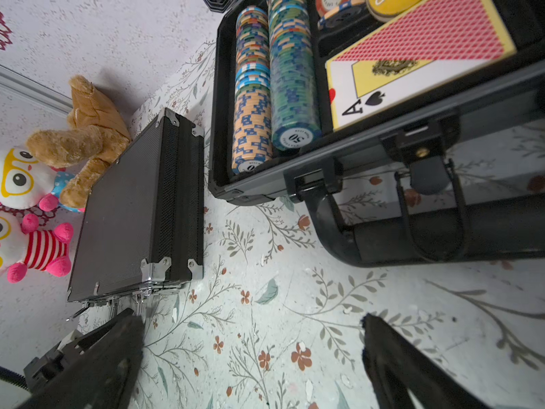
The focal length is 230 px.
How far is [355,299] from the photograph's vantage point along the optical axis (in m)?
0.162

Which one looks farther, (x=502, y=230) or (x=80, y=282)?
(x=80, y=282)

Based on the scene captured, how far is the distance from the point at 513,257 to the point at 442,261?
0.025 meters

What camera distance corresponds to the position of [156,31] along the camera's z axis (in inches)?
16.32

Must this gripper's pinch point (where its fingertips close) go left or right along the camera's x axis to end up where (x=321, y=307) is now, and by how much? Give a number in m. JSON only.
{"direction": "right", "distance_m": 0.043}

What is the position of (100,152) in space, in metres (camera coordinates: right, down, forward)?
(-0.364, -0.101, 0.449)

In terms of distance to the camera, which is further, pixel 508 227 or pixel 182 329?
pixel 182 329

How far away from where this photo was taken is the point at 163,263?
0.228 meters

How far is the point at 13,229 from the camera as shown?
0.414m

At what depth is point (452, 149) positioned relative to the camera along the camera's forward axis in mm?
148

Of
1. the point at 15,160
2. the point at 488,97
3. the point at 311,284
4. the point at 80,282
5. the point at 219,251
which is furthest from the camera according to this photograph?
the point at 15,160

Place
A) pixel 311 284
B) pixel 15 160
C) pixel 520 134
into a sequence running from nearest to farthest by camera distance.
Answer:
1. pixel 520 134
2. pixel 311 284
3. pixel 15 160

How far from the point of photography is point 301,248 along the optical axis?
0.195 metres

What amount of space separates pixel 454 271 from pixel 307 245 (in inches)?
3.58

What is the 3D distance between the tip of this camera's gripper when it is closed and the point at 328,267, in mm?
96

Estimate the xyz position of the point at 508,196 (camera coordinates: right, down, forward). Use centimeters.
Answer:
(12.2, -0.4, 13.0)

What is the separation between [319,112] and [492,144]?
10.3 centimetres

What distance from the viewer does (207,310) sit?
24.5 cm

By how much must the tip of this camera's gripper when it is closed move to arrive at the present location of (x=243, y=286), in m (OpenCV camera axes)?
(-0.021, 0.026, 0.127)

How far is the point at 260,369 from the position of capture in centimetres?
19.2

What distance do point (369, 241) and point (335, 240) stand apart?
20mm

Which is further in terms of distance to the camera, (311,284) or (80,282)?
(80,282)

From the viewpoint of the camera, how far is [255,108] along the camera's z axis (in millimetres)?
206

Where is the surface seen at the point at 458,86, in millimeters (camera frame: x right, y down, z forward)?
(97, -58, 128)

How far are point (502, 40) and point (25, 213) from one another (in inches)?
28.76

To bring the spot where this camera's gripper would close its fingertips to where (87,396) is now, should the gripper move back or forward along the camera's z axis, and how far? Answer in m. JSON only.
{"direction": "back", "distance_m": 0.033}

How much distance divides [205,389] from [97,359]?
0.200 m
